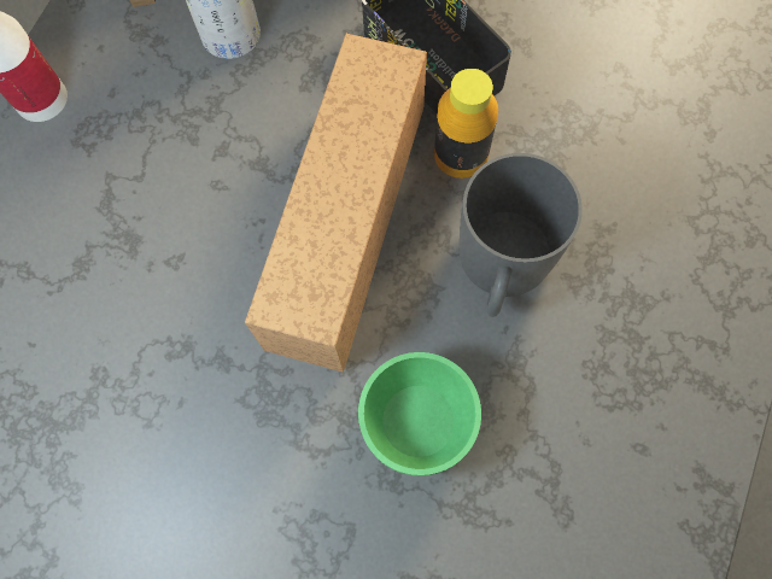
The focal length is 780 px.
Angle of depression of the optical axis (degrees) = 72
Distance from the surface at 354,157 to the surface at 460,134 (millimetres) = 83
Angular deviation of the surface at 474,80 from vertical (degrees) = 90
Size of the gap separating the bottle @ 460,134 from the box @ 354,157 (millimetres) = 19
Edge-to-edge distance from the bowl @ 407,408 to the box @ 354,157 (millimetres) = 26
